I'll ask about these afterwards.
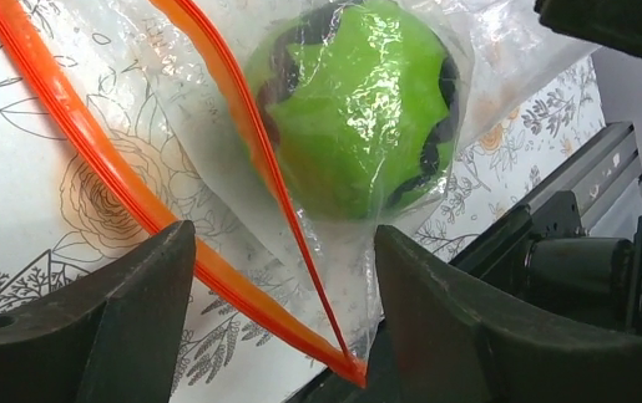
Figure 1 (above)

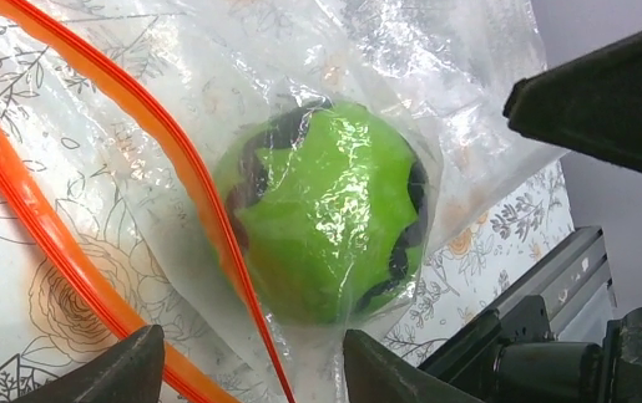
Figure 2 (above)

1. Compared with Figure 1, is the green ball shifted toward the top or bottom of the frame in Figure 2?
Bottom.
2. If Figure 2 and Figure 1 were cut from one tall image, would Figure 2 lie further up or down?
Up.
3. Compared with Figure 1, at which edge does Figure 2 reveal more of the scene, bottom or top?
Top.
